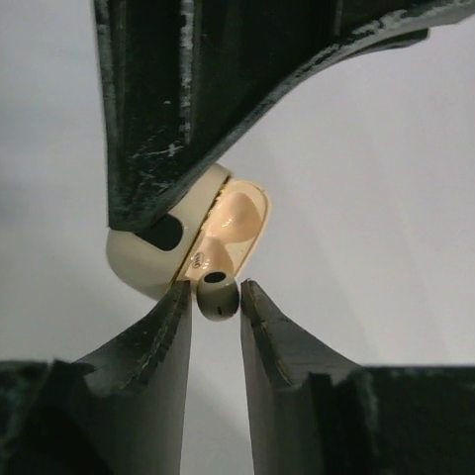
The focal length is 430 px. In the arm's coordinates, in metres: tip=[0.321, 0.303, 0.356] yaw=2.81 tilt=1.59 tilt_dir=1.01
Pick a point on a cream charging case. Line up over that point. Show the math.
Cream charging case: pixel (199, 241)
Going straight down, the gripper lands at: (214, 288)
Offset right in the image ≈ 0.006 m, after correcting for the viewing angle (in raw pixels, the point is left of the landing spot)
Offset up in the image ≈ -0.016 m, after correcting for the viewing angle (in raw pixels, the point is above the landing spot)
Image right, in the arm's axes = (cos(yaw), sin(yaw)) = (cos(2.81), sin(2.81)) = (-0.946, 0.326)
Image up, in the arm's axes = (-sin(yaw), cos(yaw)) = (-0.326, -0.946)
Move = offset right · image right + offset up · image up = 0.006 · (-0.946, 0.326) + (-0.016) · (-0.326, -0.946) = (0.000, 0.017) m
Goal = tip + move = (0.321, 0.303) + (0.000, 0.017) = (0.321, 0.320) m
Length of the move = √(0.000² + 0.017²) = 0.017 m
Lined up already (within 0.02 m)? 0.017 < 0.02, so yes
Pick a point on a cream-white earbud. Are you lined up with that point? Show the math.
Cream-white earbud: pixel (217, 291)
Going straight down, the gripper lands at: (214, 288)
Offset right in the image ≈ 0.009 m
Offset up in the image ≈ 0.004 m
Image right, in the arm's axes = (cos(yaw), sin(yaw)) = (cos(2.81), sin(2.81)) = (-0.946, 0.326)
Image up, in the arm's axes = (-sin(yaw), cos(yaw)) = (-0.326, -0.946)
Move = offset right · image right + offset up · image up = 0.009 · (-0.946, 0.326) + 0.004 · (-0.326, -0.946) = (-0.010, -0.001) m
Goal = tip + move = (0.321, 0.303) + (-0.010, -0.001) = (0.311, 0.302) m
Length of the move = √((-0.010)² + (-0.001)²) = 0.010 m
Lined up (within 0.02 m)? 0.010 < 0.02, so yes
